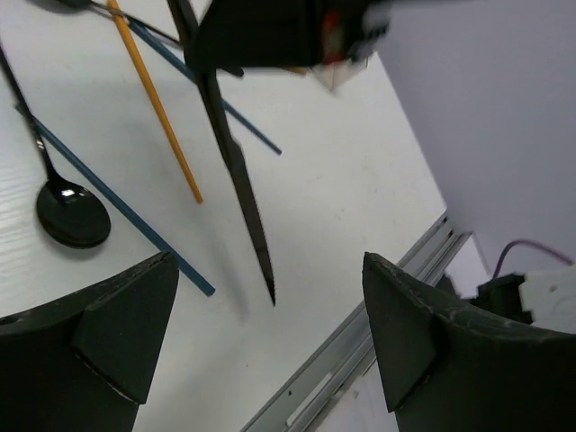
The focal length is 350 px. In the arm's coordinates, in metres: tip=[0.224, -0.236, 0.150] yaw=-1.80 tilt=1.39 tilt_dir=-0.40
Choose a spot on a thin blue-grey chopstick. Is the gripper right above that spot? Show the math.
Thin blue-grey chopstick: at (145, 229)
Going straight down, the gripper lands at: (133, 306)
Error right in the image ≈ -0.004 m
Error up in the image ≈ 0.056 m
Image right, in the arm's axes = (cos(yaw), sin(yaw)) = (cos(-1.80), sin(-1.80)) = (-0.227, -0.974)
Image up, in the arm's axes = (-sin(yaw), cos(yaw)) = (0.974, -0.227)
Move = error right · image right + error up · image up = -0.004 · (-0.227, -0.974) + 0.056 · (0.974, -0.227) = (0.055, -0.009) m
Target = tip + move = (0.224, -0.236) + (0.055, -0.009) = (0.279, -0.245) m
Length of the move = √(0.055² + (-0.009)²) = 0.056 m
Lined up (within 0.02 m)? 0.056 ≥ 0.02, so no
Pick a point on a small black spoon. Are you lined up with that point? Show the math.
Small black spoon: at (73, 215)
Going straight down, the gripper lands at: (133, 306)
Error right in the image ≈ -0.055 m
Error up in the image ≈ 0.045 m
Image right, in the arm's axes = (cos(yaw), sin(yaw)) = (cos(-1.80), sin(-1.80)) = (-0.227, -0.974)
Image up, in the arm's axes = (-sin(yaw), cos(yaw)) = (0.974, -0.227)
Move = error right · image right + error up · image up = -0.055 · (-0.227, -0.974) + 0.045 · (0.974, -0.227) = (0.056, 0.043) m
Target = tip + move = (0.224, -0.236) + (0.056, 0.043) = (0.280, -0.193) m
Length of the move = √(0.056² + 0.043²) = 0.071 m
Lined up (within 0.02 m)? 0.071 ≥ 0.02, so no
